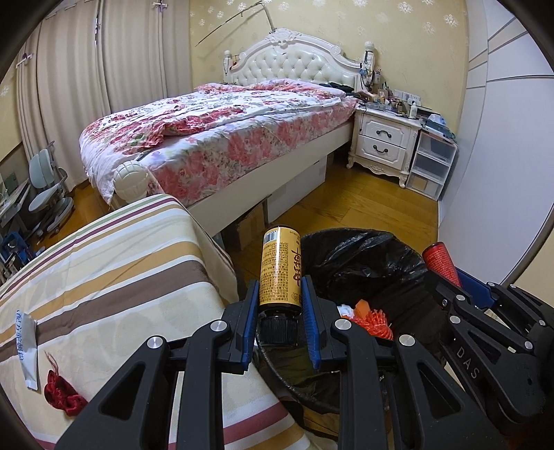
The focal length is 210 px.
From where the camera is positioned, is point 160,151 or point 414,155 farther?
point 414,155

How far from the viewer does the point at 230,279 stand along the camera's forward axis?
1.140 ft

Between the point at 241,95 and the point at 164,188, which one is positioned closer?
the point at 164,188

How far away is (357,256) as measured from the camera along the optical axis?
12.51 inches

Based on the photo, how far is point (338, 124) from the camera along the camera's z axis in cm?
124.4

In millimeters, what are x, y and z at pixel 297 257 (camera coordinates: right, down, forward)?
(10, 14, 120)

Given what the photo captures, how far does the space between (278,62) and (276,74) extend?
147 millimetres

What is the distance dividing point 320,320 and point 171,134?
654 mm

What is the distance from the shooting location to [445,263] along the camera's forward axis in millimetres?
130

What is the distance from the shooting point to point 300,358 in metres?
0.239

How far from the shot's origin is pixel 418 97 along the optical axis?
1.284 metres

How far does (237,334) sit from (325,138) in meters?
1.330

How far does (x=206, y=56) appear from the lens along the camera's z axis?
2.167 meters

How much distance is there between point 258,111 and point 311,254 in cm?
68.5

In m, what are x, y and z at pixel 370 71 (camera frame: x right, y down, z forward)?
(0.792, -1.413, 1.328)

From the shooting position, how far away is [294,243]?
0.406ft

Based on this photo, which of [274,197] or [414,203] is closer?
[274,197]

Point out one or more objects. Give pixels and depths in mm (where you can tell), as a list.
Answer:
- white nightstand (384,142): 1384 mm
- red pouch (62,398)
- yellow bottle (279,268): 111 mm
- red bottle (443,263): 131 mm
- grey wardrobe (502,156)
- floral bed (215,138): 590 mm
